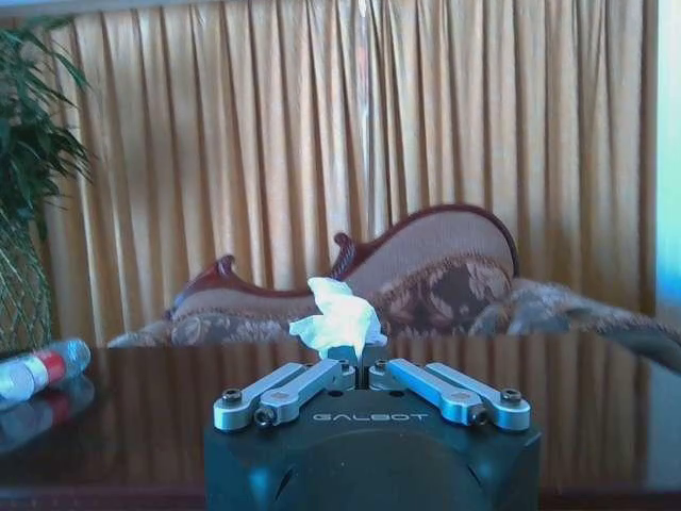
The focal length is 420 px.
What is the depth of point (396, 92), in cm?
244.6
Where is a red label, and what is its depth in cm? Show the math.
Pixel: (50, 359)
Edges: (45, 351), (59, 378)
Span in pixels = √((59 - 45)² + (378 - 351)²) = 30 px
Actual span ≈ 4.7 cm
Depth = focal length · actual span / span in pixels = 420 · 4.7 / 30 = 65.8 cm
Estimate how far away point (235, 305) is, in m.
1.917
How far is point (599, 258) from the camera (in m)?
2.470
